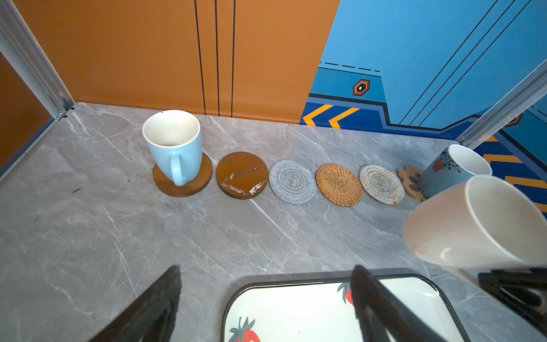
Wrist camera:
Query: So how far away from us is the surface at (217, 76) in this picture, in meters? Reply in plain English.
Result: Roughly 0.466m.
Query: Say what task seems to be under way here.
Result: Placing cups on coasters
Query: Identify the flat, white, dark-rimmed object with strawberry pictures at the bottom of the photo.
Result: A tray
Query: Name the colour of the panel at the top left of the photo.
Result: Orange
Query: Compute the depth of the blue flowered cup at pixel (449, 174) in camera coordinates. (in meters) Reply in plain English.
Result: Close to 0.388m.
